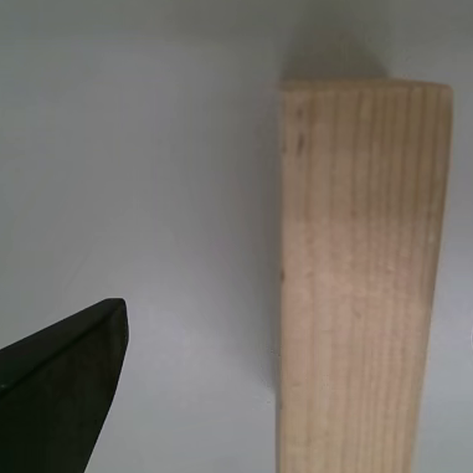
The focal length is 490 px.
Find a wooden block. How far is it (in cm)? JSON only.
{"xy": [366, 143], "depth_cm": 9.7}
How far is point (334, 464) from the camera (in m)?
0.120
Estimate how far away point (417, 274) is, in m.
0.104
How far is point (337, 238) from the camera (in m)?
0.102
